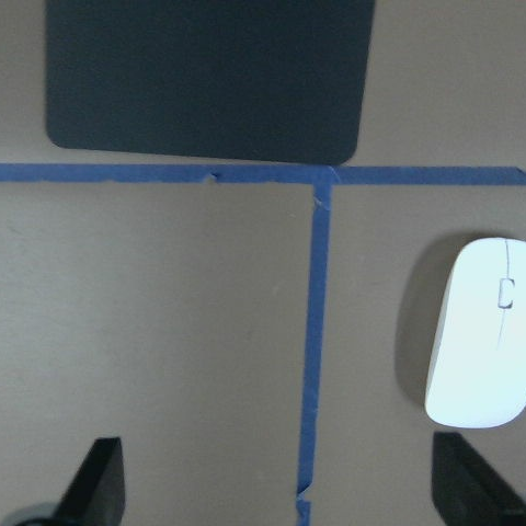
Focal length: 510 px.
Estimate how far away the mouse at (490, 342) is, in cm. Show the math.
Real span ≈ 11.0 cm
Edge pixels: (474, 427), (511, 239)
Span in the image = √((511 − 474)² + (427 − 239)²) = 192 px
Distance = focal length × real span / span in the image = 510 × 11.0 / 192 = 29.2 cm
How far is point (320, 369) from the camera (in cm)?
30.0
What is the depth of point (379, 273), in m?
0.284
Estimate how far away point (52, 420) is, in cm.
31.2
